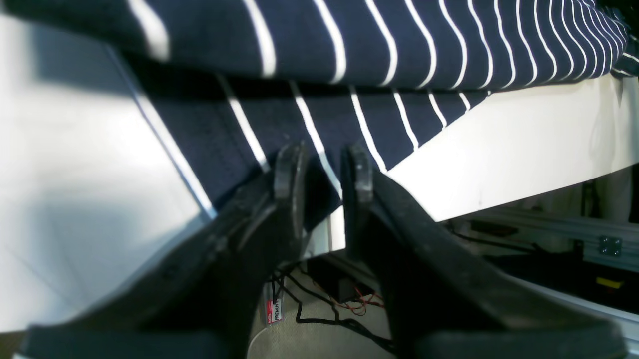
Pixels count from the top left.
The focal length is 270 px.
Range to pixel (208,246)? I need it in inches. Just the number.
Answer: 2.6
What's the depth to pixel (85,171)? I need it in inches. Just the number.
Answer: 3.1
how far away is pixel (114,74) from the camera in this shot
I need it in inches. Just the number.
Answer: 3.2
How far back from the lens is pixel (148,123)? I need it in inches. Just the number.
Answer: 3.4
